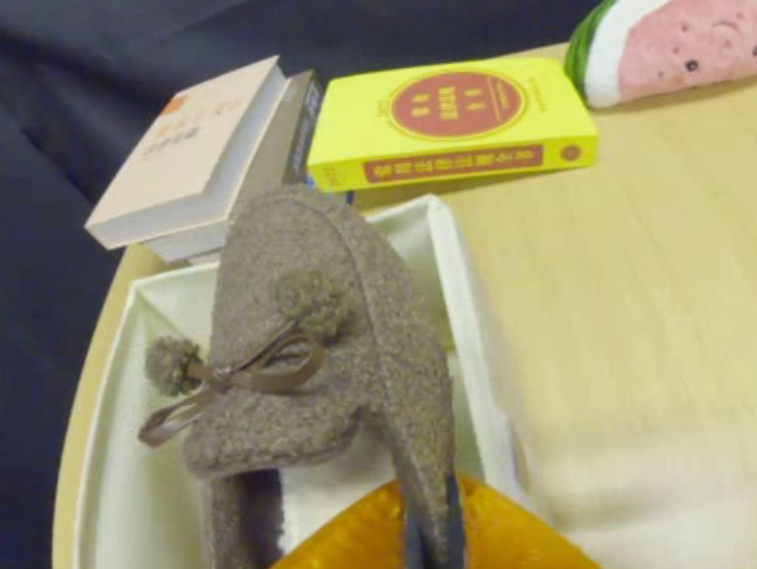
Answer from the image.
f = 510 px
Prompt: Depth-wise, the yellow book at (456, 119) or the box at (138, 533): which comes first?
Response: the box

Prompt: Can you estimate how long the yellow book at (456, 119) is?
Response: 0.26 metres

